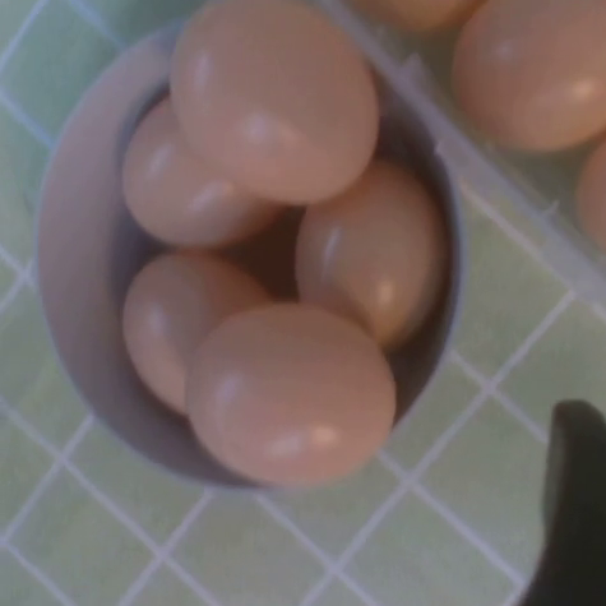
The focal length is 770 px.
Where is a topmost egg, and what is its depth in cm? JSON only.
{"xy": [273, 89], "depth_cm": 17.4}
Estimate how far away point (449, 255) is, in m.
0.210
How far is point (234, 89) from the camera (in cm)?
17.4
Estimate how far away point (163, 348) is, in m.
0.217
